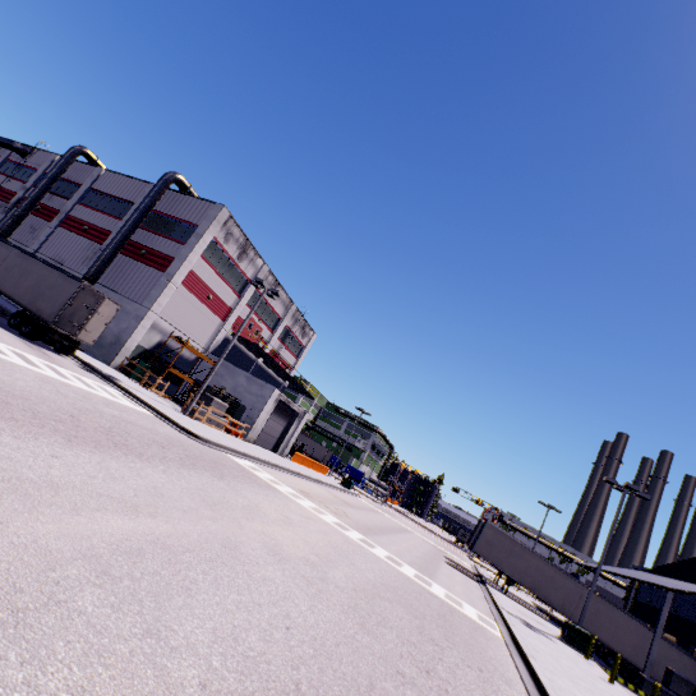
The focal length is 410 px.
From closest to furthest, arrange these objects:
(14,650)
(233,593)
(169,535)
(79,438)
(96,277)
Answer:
(14,650), (233,593), (169,535), (79,438), (96,277)

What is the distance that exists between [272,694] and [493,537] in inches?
1354

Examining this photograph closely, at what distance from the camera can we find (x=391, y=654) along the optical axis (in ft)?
25.6

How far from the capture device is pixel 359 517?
2862 centimetres

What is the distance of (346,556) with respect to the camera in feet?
45.8

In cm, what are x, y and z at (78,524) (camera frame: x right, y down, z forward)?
(-381, 249, 561)

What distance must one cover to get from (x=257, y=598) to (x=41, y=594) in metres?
3.61

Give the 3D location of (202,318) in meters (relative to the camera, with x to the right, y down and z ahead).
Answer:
(-12.62, -2.54, 34.51)

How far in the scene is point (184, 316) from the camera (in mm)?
32613

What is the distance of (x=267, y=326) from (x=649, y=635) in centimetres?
3946

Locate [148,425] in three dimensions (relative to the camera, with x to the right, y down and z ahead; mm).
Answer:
(-8108, 3155, 16193)

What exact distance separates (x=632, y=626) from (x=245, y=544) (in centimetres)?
3458

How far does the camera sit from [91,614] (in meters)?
4.06

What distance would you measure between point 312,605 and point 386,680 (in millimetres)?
1784

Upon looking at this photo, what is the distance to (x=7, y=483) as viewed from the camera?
5.52 meters

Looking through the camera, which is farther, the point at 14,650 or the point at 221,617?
the point at 221,617

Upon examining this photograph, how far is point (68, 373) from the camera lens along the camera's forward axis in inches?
678

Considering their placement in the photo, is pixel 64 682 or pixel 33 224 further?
pixel 33 224

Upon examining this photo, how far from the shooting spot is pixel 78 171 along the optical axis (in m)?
38.8

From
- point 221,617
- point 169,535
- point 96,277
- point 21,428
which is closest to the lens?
point 221,617

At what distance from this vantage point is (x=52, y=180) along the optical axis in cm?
3668

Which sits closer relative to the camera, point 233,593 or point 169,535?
point 233,593

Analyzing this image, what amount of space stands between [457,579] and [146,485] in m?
24.0
